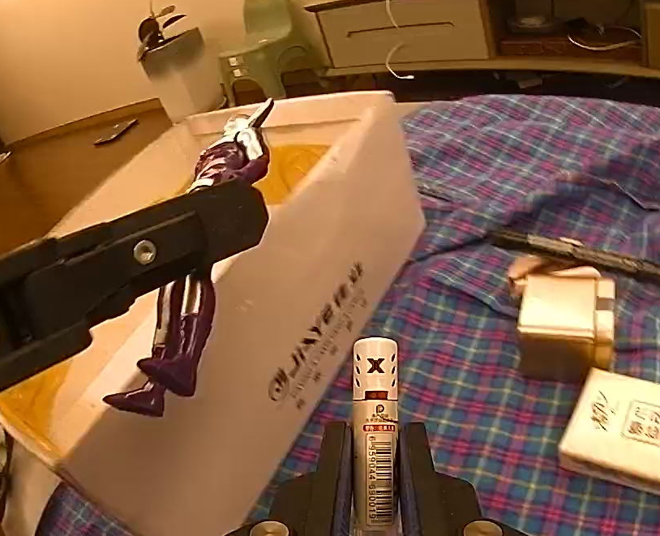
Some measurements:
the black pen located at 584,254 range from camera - 284 mm.
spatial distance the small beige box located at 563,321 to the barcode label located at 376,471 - 171 mm.
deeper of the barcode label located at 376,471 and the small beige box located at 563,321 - The small beige box.
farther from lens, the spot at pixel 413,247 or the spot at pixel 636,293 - The spot at pixel 413,247.
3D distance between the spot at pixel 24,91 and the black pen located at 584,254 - 4584 mm.
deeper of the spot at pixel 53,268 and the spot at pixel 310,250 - The spot at pixel 310,250.
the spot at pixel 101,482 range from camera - 173 mm.
